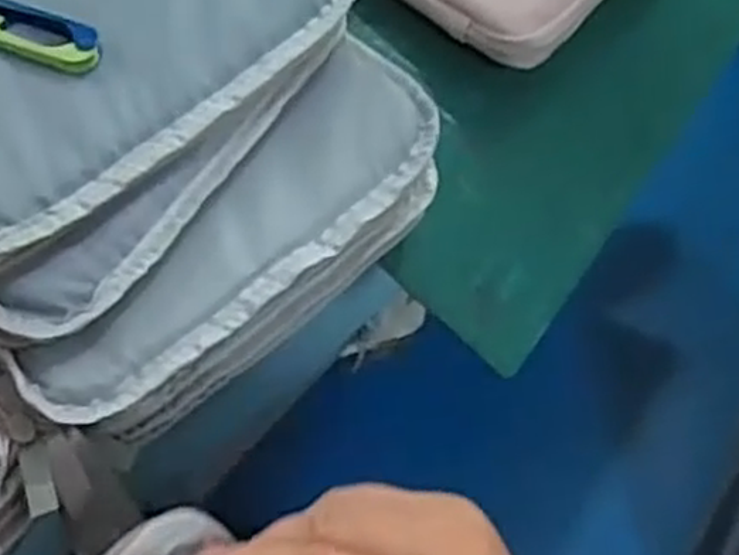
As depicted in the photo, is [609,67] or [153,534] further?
[609,67]

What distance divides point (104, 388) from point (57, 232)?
0.203 feet

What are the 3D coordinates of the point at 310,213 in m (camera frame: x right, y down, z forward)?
(-0.025, -0.027, 0.431)

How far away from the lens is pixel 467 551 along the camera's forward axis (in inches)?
12.78

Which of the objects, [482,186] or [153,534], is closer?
[153,534]

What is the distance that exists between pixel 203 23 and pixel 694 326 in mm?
1071

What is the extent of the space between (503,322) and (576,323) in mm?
866

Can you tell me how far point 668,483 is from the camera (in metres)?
1.257

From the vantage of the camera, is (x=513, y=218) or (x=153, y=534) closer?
(x=153, y=534)

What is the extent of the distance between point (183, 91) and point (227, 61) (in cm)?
2.4

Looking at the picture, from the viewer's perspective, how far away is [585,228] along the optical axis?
571 millimetres

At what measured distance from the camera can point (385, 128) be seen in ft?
1.491

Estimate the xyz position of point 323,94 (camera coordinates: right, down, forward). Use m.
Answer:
(-0.021, -0.083, 0.462)

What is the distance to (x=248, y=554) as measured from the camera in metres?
0.325

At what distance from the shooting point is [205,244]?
414 millimetres

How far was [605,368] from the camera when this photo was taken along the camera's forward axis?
1345 mm

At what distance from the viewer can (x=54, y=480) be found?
0.371 meters

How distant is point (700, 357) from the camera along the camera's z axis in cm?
132.8

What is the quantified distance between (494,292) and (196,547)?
0.868 ft

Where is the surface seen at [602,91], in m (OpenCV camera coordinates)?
(0.128, -0.103, 0.573)

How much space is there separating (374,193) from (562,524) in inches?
38.94
